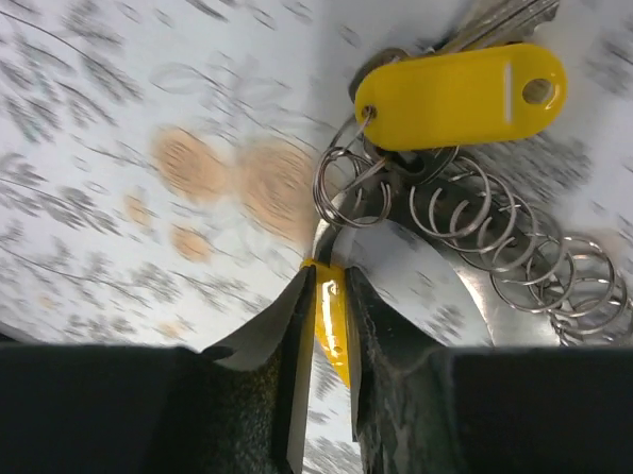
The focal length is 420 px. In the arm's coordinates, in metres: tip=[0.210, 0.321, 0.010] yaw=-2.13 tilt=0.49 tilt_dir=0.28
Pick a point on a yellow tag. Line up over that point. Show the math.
Yellow tag: pixel (498, 94)
Where the gripper would land: (332, 273)
Offset right in the picture: about 0.044 m
Offset up in the picture: about 0.070 m
Picture right, in the arm's axes = (cos(yaw), sin(yaw)) = (cos(-2.13), sin(-2.13)) = (-0.531, -0.848)
Picture up, in the arm's axes = (-sin(yaw), cos(yaw)) = (0.848, -0.531)
Move = offset right * picture right + offset up * picture up = 0.044 * (-0.531, -0.848) + 0.070 * (0.848, -0.531) = (0.036, -0.074) m
New position = tip + move = (0.210, 0.321) + (0.036, -0.074) = (0.246, 0.247) m
Length of the move = sqrt(0.036^2 + (-0.074)^2) = 0.082 m
Lined up to begin with (within 0.02 m)? 0.082 >= 0.02, so no
